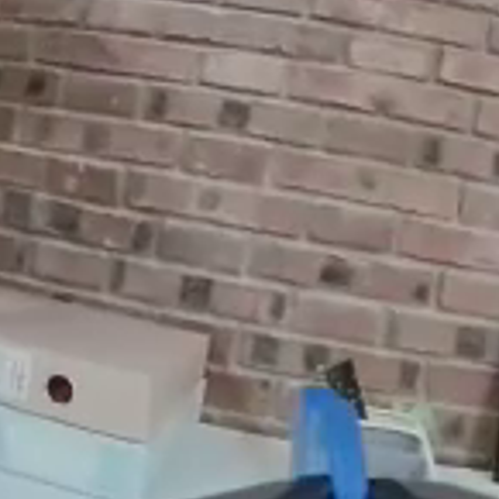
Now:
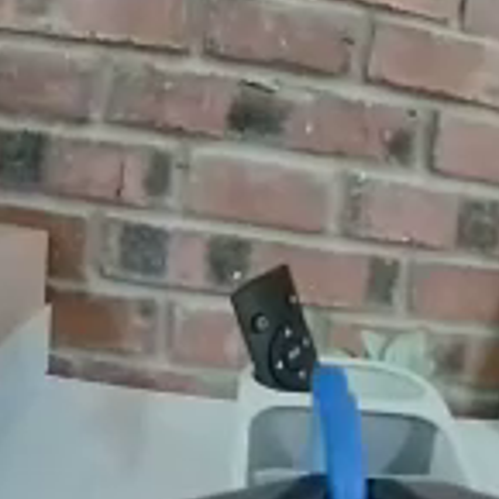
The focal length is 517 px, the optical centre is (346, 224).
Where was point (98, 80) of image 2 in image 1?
[245, 250]
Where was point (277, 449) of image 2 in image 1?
hidden
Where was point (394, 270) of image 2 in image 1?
[416, 368]
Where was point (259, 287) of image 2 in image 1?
[333, 371]
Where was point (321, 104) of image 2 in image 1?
[374, 269]
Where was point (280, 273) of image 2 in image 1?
[346, 365]
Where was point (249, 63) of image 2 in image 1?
[333, 244]
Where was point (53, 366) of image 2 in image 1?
[202, 417]
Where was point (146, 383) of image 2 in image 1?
[260, 431]
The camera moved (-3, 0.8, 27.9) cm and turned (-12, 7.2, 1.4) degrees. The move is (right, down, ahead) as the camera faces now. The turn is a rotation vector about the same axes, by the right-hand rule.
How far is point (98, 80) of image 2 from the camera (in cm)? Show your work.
Same point in image 1: (245, 250)
Lens distortion: too large to triangulate
Depth: about 35.4 cm
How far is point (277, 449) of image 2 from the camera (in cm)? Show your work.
Same point in image 1: hidden, so can't triangulate
Depth: about 21.5 cm
